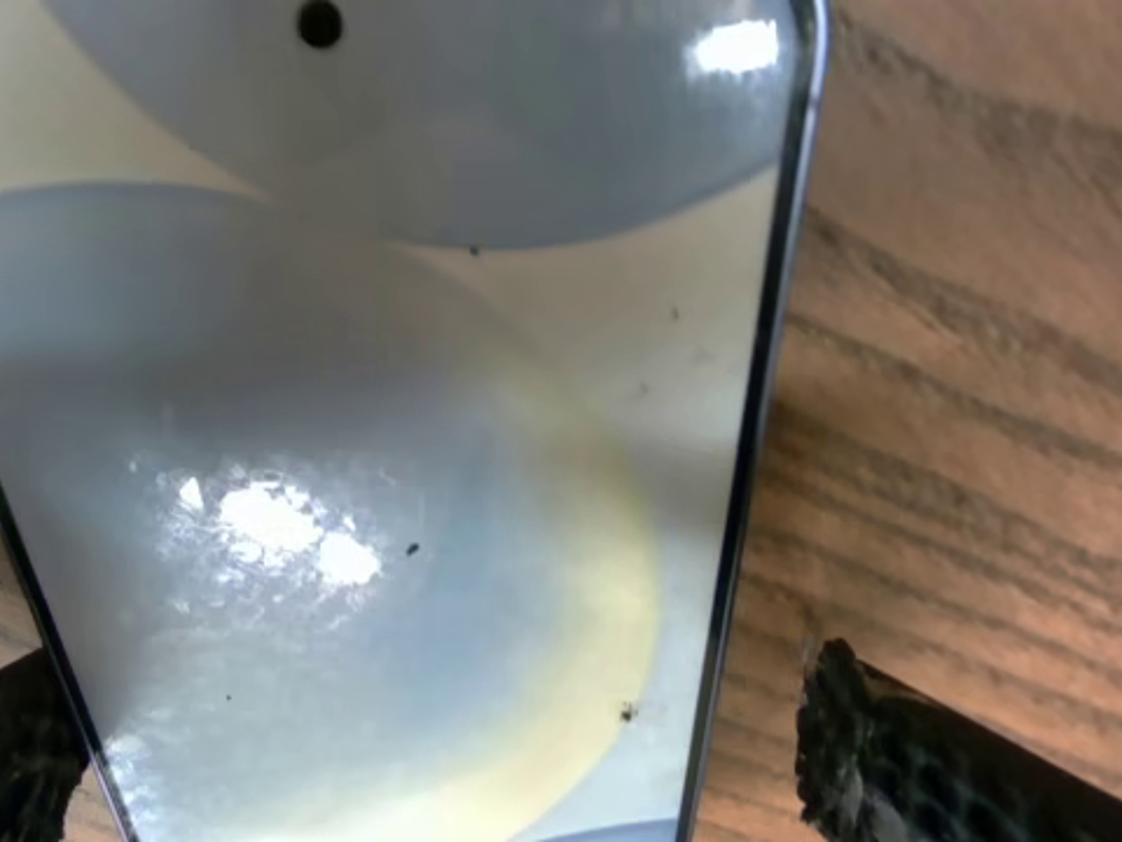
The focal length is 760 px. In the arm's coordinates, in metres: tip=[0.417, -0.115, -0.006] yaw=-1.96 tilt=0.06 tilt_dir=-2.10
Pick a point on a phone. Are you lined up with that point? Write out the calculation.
Phone: pixel (344, 253)
Going straight down, the gripper lands at: (445, 690)
Gap right in the picture ≈ -0.010 m
Gap up in the picture ≈ 0.055 m
Picture right, in the arm's axes = (cos(yaw), sin(yaw)) = (cos(-1.96), sin(-1.96)) = (-0.379, -0.925)
Picture up, in the arm's axes = (-sin(yaw), cos(yaw)) = (0.925, -0.379)
Move = gap right × picture right + gap up × picture up = -0.010 × (-0.379, -0.925) + 0.055 × (0.925, -0.379) = (0.055, -0.012) m
New position = tip + move = (0.417, -0.115) + (0.055, -0.012) = (0.472, -0.127) m
Distance to move = √(0.055² + (-0.012)²) = 0.056 m
Lined up (within 0.02 m)? 0.056 ≥ 0.02, so no
